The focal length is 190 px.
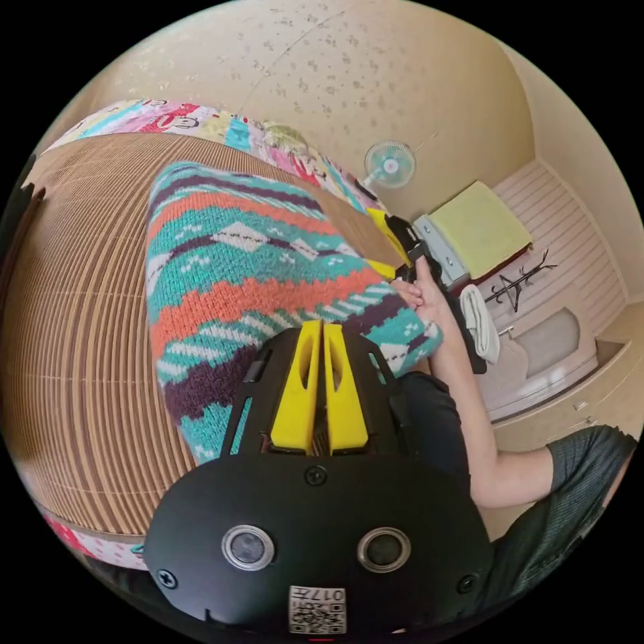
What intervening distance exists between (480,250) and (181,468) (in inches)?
112.98

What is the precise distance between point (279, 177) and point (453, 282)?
2.228 metres

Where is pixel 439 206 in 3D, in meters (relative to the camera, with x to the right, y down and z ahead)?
(1.644, -1.729, 2.061)

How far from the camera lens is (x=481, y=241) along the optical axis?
1.729 m

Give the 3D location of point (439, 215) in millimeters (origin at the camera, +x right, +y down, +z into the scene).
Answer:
(1611, -1583, 2064)

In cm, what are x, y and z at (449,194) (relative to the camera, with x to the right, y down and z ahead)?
(173.3, -184.4, 186.7)

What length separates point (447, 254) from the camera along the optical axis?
194.6 centimetres

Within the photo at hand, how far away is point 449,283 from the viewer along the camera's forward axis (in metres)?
1.945

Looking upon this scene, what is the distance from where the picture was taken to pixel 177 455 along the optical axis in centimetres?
12.6

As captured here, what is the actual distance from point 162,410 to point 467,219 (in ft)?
10.028

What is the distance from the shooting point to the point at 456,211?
1.900 metres

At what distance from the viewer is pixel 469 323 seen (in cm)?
74.7

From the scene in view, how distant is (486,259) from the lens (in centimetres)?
172.2

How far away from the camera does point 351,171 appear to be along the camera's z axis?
4.775ft

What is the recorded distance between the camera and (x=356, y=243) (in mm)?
647
